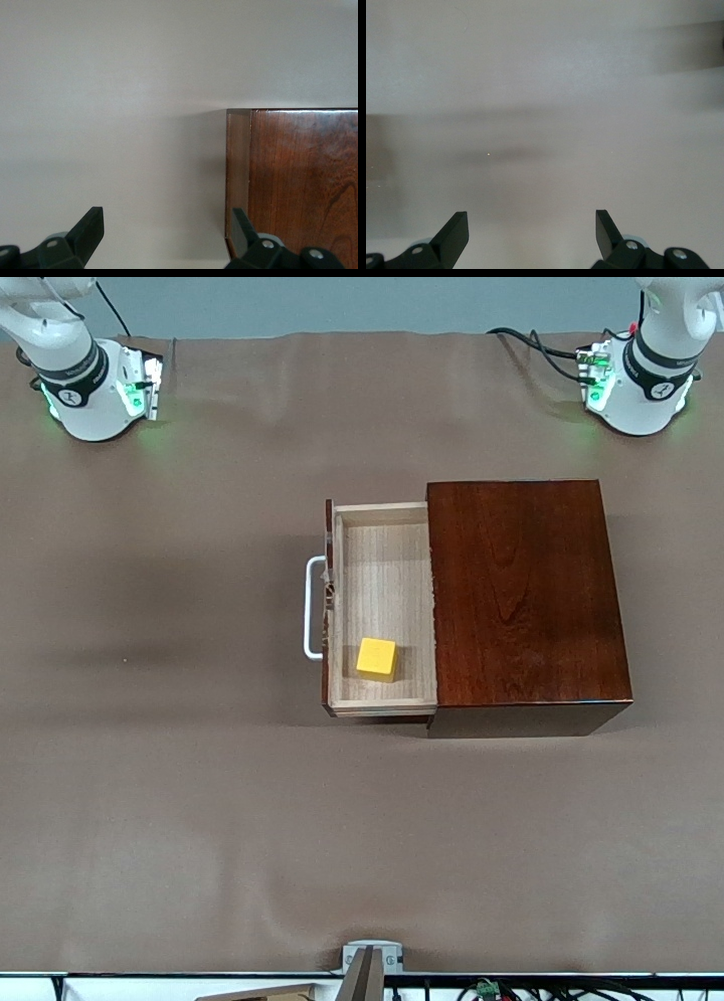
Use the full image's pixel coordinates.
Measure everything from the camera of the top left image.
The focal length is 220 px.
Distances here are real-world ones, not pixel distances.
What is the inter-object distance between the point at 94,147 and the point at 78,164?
0.07 m

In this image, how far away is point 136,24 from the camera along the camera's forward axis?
52.2 centimetres

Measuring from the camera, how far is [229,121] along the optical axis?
1.686 feet

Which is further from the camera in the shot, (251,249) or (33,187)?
(33,187)

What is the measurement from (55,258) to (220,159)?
1.590ft

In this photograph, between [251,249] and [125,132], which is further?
[125,132]

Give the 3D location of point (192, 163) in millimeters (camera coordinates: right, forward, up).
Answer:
(32, 557, -69)

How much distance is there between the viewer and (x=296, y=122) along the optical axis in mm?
327

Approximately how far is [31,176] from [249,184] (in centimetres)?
56.2

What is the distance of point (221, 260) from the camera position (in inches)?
23.00

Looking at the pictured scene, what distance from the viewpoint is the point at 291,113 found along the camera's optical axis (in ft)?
1.07

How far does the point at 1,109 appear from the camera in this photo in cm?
55.8

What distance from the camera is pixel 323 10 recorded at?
19.78 inches

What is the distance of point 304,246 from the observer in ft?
1.15

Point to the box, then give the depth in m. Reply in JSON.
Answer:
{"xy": [302, 179], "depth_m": 0.337}

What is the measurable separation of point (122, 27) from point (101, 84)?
5.85 inches

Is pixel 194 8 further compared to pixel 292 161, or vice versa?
pixel 194 8

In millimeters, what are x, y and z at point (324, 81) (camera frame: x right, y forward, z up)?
(349, 519, 135)
